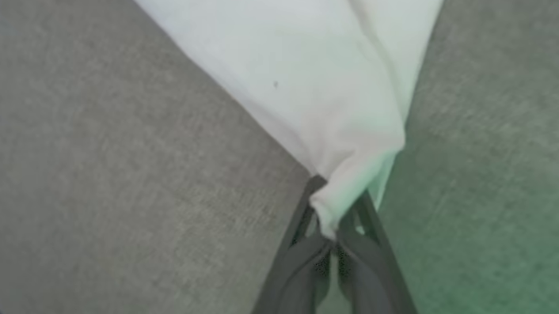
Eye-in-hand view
Q1. Judging from the image, how far is the point at (16, 209) from the point at (416, 253)?
a: 9 cm
b: 4 cm
c: 6 cm
d: 13 cm
A1. d

Q2. How far do you reckon the point at (534, 84) is from the point at (4, 62)?
a: 10 cm
b: 16 cm
A2. b

Q3. So is the point at (16, 209) further from the camera than 32 cm, would you say?
a: No
b: Yes
A3. a

Q4. the point at (534, 84) further than 4 cm from cam
a: Yes
b: No
A4. a

Q5. Of the point at (350, 92) and the point at (4, 62), which lies nearer to the camera?
a: the point at (350, 92)
b: the point at (4, 62)
A5. a

Q6. Along the viewing direction, how far away is the point at (184, 51)?
a: 8 cm
b: 12 cm
c: 5 cm
A6. b

